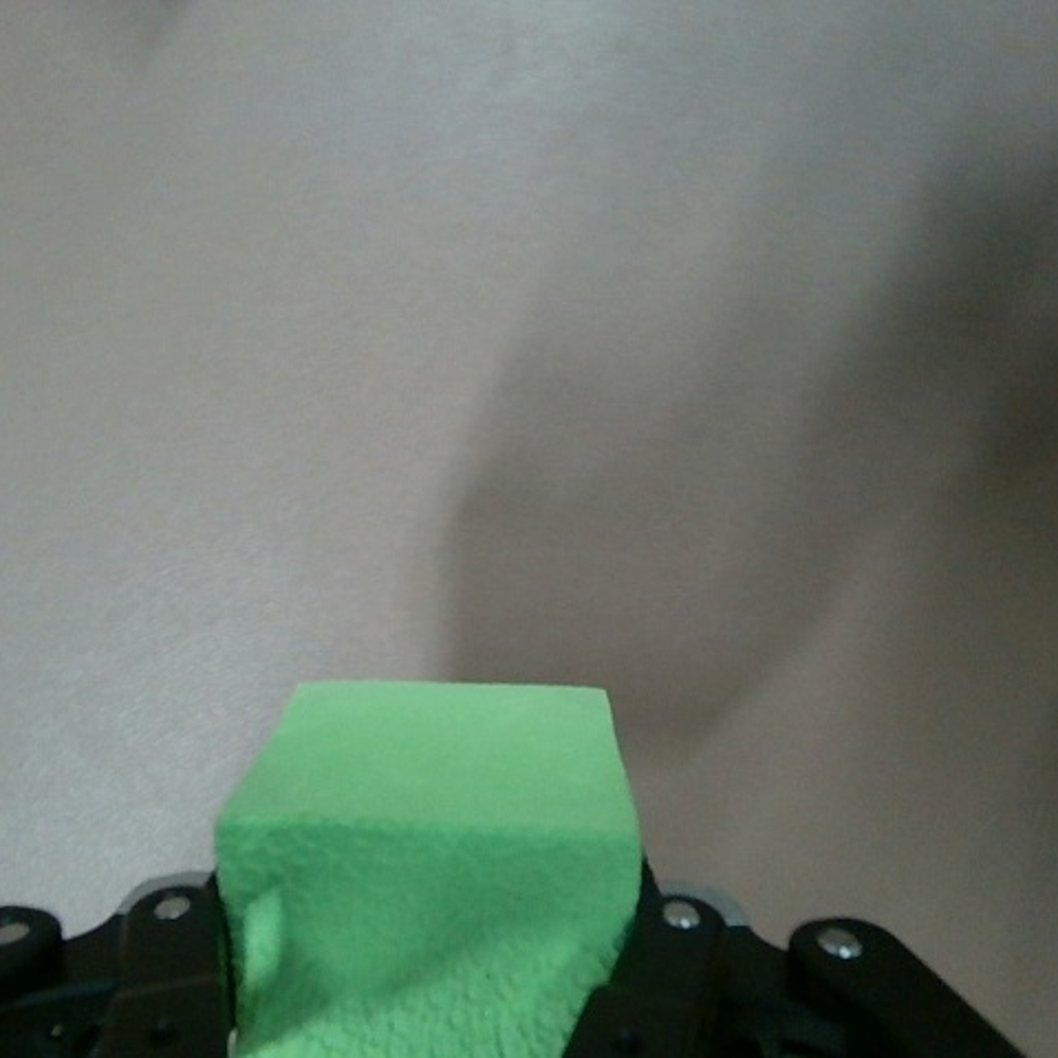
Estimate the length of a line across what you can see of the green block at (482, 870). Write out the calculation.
Actual span ~ 5.7 cm
Opposite edges: (219, 870), (638, 870)
Span in the image = 638 - 219 = 419 px
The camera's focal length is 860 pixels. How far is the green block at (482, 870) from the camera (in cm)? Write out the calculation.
Depth = focal length * actual span / span in the image = 860 * 5.7 / 419 = 11.7 cm
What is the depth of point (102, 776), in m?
0.226
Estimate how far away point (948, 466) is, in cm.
20.6
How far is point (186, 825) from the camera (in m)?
0.228
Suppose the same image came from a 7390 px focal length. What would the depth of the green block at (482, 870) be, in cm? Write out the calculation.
Depth = focal length * actual span / span in the image = 7390 * 5.7 / 419 = 100.5 cm
